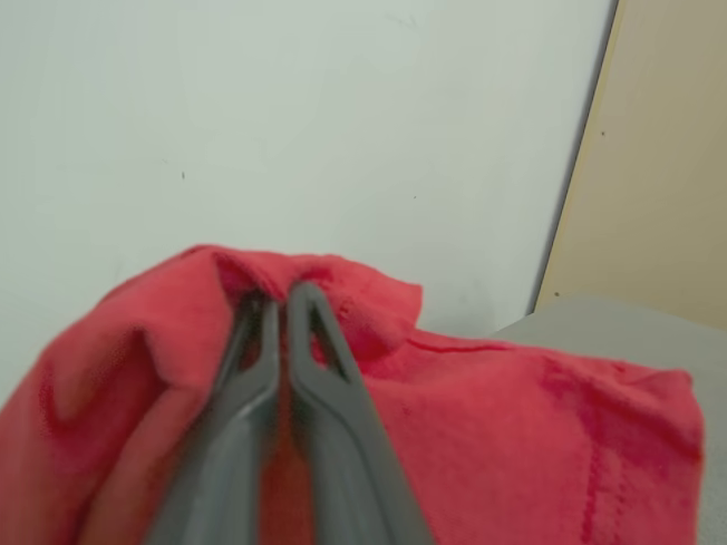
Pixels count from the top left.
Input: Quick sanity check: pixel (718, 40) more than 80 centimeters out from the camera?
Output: yep
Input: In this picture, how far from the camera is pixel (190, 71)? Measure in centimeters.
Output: 58.8 centimeters
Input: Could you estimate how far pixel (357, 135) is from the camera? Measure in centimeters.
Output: 86.7 centimeters
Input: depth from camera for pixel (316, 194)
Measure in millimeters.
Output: 828 millimeters
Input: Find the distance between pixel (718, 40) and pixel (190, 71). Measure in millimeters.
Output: 1417 millimeters
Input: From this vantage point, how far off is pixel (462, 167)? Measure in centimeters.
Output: 117.3 centimeters
